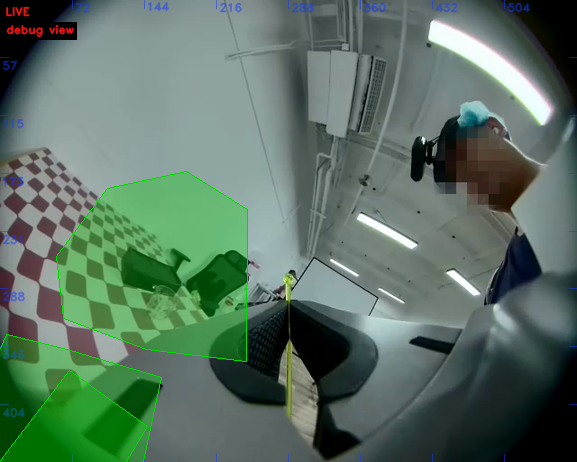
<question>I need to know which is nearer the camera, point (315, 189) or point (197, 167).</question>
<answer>Point (197, 167)</answer>
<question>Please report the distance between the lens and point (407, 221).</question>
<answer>Approximately 2.43 meters</answer>
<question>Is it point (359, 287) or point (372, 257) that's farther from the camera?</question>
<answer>Point (372, 257)</answer>
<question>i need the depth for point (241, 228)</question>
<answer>Approximately 1.79 meters</answer>
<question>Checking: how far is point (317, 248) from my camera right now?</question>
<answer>Approximately 5.13 meters</answer>
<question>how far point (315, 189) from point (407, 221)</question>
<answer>Approximately 2.20 meters</answer>
